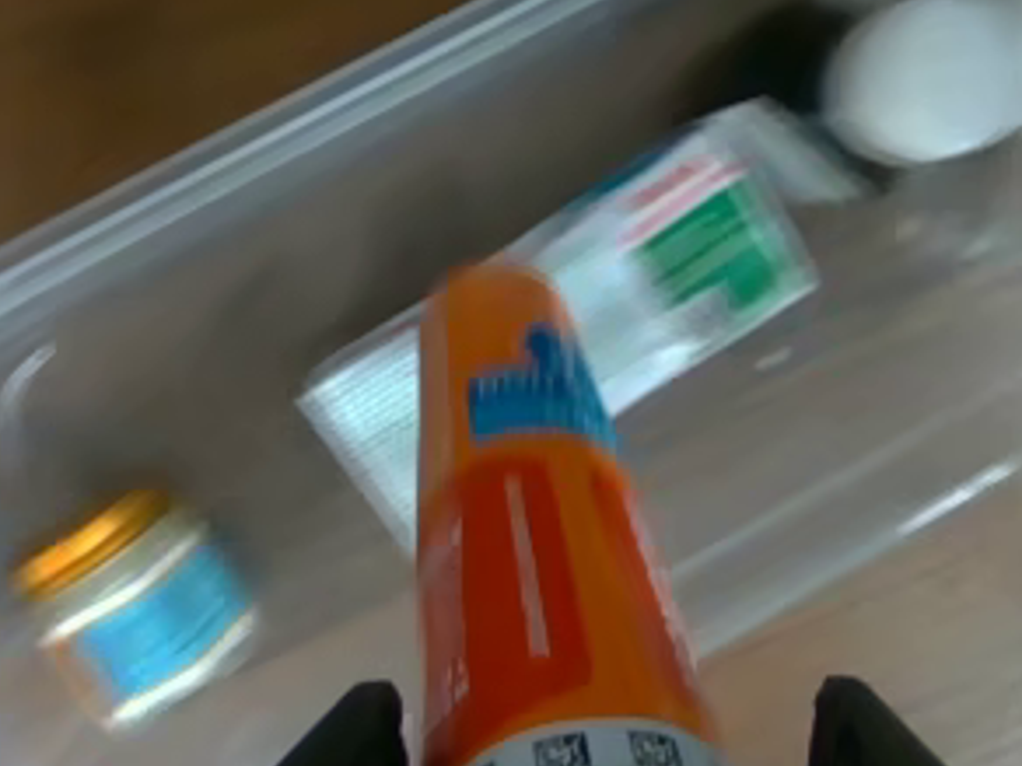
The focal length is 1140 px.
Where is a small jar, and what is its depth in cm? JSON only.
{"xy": [131, 585], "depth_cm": 26.4}
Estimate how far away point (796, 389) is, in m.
0.333
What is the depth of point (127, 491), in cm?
30.3
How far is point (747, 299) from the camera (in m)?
0.292
